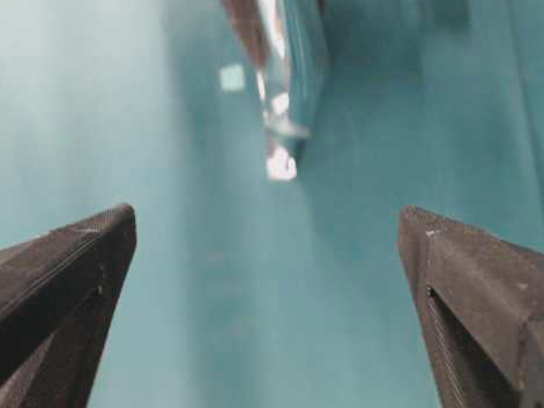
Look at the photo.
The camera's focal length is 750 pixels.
Question: So how far is the surface at column 330, row 89 from the surface at column 314, row 384? No need to be exact. Spell it out.
Answer: fifteen centimetres

Question: How far is the surface at column 330, row 89 from where the picture was taken? No need to be exact. Spell it out.
Answer: thirty-nine centimetres

Question: How far into the scene is the surface at column 314, row 167, counting from the camera? No need to be exact. Spell it out.
Answer: thirty-nine centimetres

Question: Between the surface at column 23, row 65 and the surface at column 13, row 197, how far is it? No need to be exact. Spell it out.
Answer: seven centimetres

Question: What's the distance from my viewpoint to the surface at column 23, row 65? No need to be exact. Spell it out.
Answer: thirty-nine centimetres

